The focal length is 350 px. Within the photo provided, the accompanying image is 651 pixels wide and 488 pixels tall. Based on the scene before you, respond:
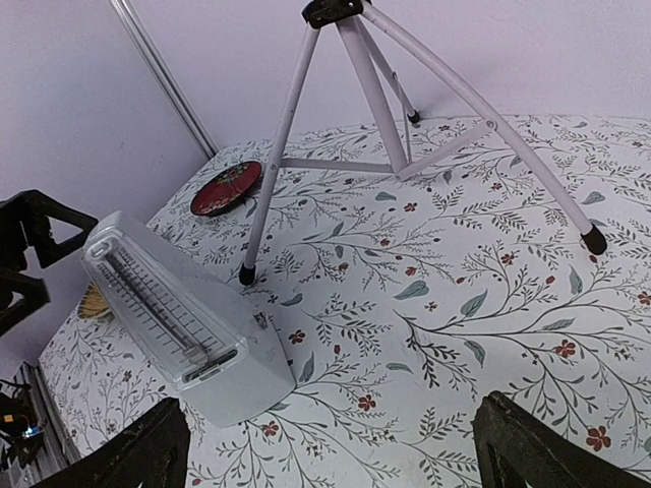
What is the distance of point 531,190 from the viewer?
34.2 centimetres

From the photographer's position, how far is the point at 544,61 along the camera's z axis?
0.377 m

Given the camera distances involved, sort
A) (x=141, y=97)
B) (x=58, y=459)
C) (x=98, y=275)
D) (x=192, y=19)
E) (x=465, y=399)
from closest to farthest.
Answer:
(x=98, y=275) → (x=465, y=399) → (x=58, y=459) → (x=192, y=19) → (x=141, y=97)

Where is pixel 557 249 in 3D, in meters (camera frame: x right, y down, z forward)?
(0.217, 0.007, 0.276)

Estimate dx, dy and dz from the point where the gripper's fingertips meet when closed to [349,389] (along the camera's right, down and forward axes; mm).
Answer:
(17, 71, 177)

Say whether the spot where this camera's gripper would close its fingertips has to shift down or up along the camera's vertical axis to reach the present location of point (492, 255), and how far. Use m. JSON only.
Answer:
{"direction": "up", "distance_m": 0.039}

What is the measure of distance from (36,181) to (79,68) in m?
0.278

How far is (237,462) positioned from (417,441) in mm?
155

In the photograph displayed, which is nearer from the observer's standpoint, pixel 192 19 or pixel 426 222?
pixel 426 222

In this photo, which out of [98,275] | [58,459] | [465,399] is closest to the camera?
[98,275]

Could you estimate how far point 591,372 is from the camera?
0.624ft

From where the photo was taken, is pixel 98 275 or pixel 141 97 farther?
pixel 141 97

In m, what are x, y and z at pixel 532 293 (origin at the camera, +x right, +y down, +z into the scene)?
(0.177, 0.044, 0.260)

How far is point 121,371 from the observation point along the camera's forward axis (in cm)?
39.6

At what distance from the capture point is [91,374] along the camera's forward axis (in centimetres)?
41.8

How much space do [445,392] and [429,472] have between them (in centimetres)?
6.2

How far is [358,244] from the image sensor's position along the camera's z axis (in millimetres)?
396

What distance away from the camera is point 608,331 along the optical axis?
203 millimetres

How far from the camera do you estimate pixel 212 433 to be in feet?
0.926

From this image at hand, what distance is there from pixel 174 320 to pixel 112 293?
51 mm

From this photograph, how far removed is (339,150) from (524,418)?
555 mm

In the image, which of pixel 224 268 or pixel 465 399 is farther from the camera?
pixel 224 268

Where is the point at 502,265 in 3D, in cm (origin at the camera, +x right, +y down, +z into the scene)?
(16.4, 2.2, 29.4)

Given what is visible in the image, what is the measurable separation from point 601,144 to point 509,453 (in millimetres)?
447

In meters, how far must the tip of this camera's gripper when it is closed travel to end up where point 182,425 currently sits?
0.048

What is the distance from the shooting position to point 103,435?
0.322 meters

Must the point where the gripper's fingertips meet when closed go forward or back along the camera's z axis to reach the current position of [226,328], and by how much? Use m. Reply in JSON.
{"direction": "forward", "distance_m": 0.163}
